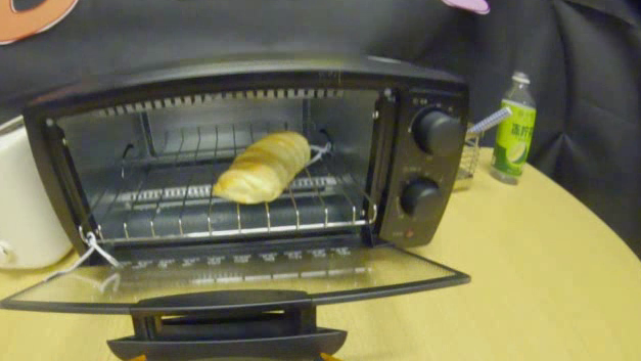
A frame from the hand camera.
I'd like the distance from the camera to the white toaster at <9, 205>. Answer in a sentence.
In this image, the depth of the white toaster at <9, 205> is roughly 0.195 m.
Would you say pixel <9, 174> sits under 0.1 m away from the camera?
No
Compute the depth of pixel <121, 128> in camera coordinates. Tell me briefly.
Pixel <121, 128> has a depth from the camera of 0.312 m.
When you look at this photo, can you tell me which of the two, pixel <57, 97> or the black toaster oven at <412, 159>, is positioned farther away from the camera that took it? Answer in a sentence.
Comparing pixel <57, 97> with the black toaster oven at <412, 159>, the object at greater depth is the black toaster oven at <412, 159>.
